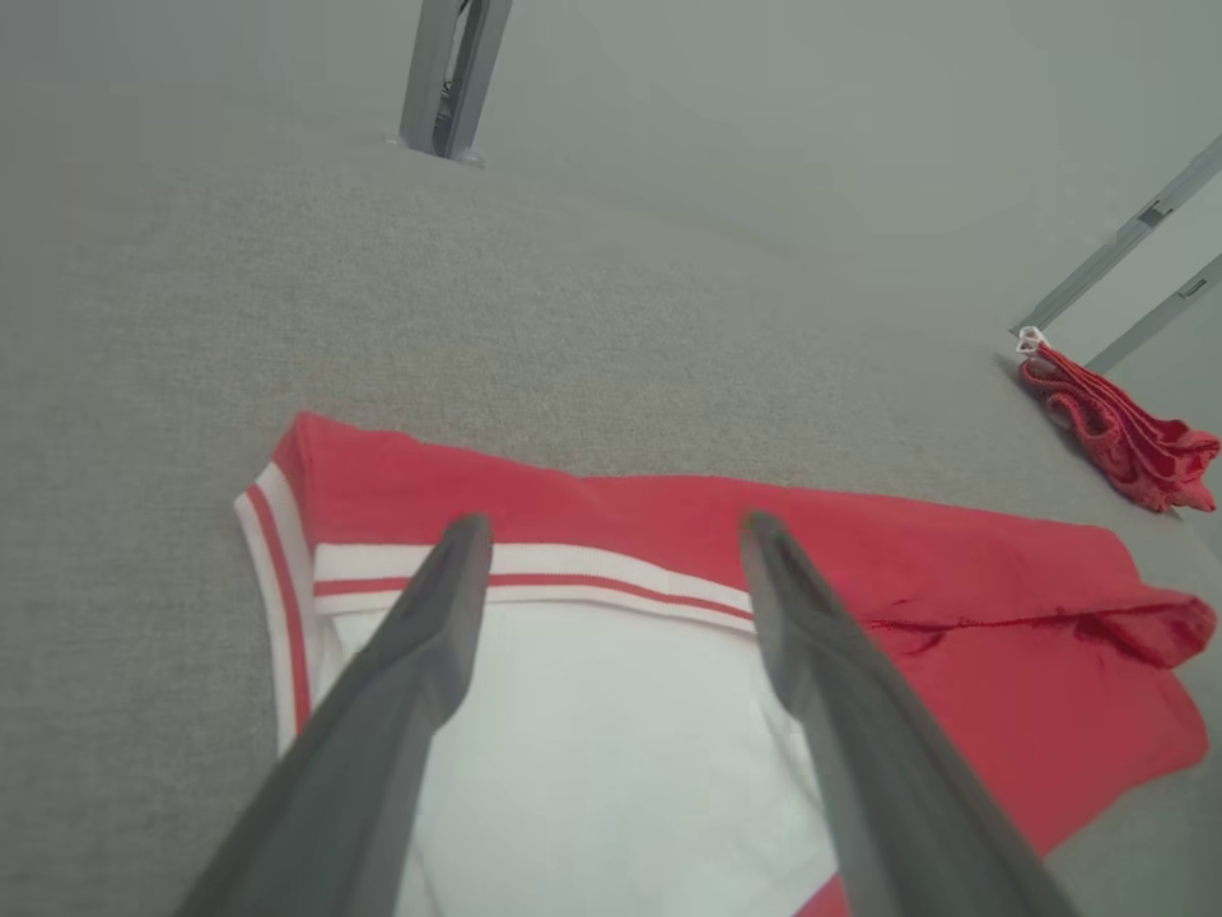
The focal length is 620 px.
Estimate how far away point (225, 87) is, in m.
0.53
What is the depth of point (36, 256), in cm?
19.8
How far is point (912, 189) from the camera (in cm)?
80.5
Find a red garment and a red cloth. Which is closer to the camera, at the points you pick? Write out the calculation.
Red garment: at (1003, 603), depth ≈ 27.4 cm
Red cloth: at (1151, 454), depth ≈ 44.0 cm
Compare the depths: 27.4 < 44.0
Answer: red garment
